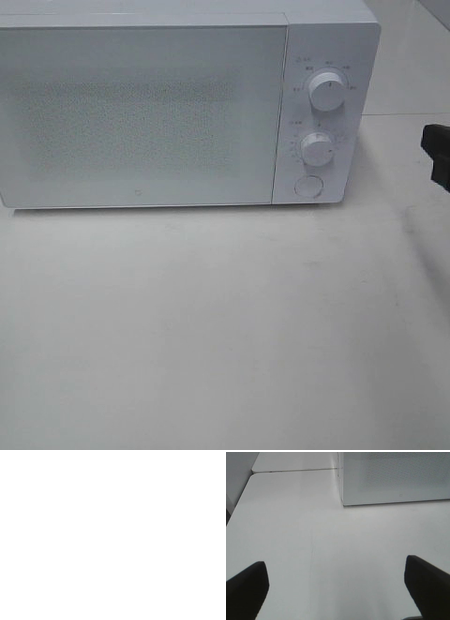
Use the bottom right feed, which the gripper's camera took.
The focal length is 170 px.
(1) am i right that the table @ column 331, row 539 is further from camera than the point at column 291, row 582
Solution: Yes.
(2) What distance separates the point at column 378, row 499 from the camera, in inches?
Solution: Its depth is about 20.9 inches.
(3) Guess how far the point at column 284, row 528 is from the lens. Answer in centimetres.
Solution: It's 50.4 centimetres away.
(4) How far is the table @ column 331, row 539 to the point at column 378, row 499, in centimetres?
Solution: I'd say 19.7 centimetres.
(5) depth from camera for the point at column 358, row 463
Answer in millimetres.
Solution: Around 438 millimetres.
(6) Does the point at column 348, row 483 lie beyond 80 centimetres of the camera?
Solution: No.
